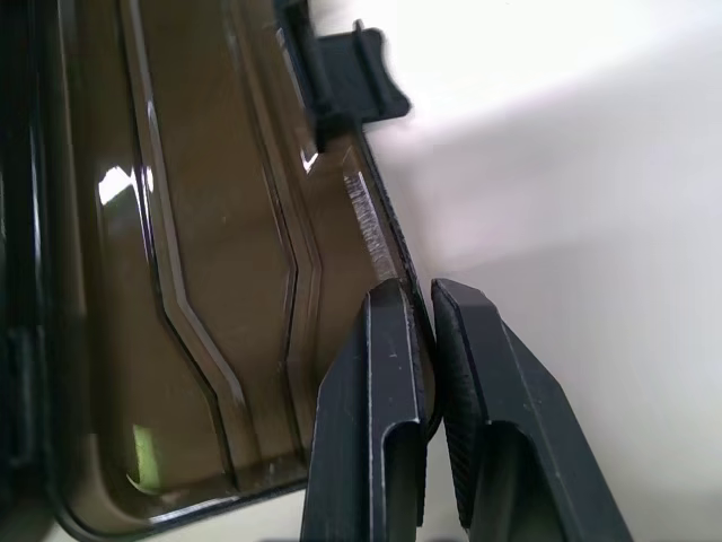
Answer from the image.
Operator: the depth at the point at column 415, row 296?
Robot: About 0.097 m.
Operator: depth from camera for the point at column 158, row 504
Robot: Approximately 0.088 m.
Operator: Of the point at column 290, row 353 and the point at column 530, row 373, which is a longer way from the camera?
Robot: I'd go with the point at column 290, row 353.
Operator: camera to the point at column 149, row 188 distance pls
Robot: Approximately 0.115 m.
